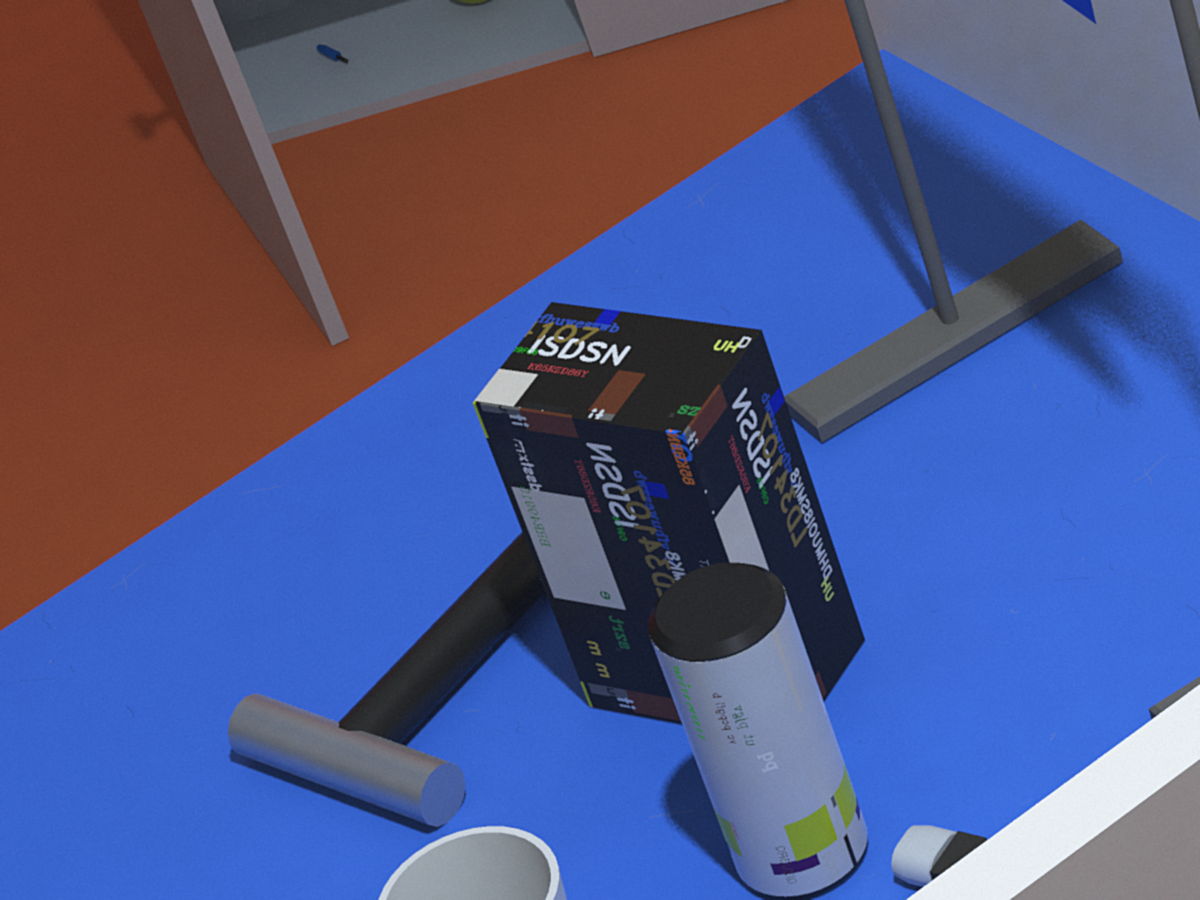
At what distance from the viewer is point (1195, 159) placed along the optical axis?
6.618 ft

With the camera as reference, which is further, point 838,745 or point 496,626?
point 496,626

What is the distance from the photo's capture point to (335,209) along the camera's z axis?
142.34 inches

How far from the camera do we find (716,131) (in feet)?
11.646

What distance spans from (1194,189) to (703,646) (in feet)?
1.422

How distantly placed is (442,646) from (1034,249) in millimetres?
328

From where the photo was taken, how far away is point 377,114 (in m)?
3.703

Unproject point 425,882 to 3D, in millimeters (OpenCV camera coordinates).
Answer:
(-64, 159, 1715)

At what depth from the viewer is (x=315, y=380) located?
344.8 centimetres

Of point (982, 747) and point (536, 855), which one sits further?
point (982, 747)

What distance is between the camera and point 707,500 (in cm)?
177.9

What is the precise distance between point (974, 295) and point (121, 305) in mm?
1654

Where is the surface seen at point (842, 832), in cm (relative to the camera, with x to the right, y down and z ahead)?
(9.3, 14.6, 177.8)

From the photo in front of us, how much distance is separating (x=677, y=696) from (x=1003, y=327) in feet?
1.150

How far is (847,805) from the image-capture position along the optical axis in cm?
177.8

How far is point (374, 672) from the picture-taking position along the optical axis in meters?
1.969

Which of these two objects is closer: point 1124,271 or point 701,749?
point 701,749
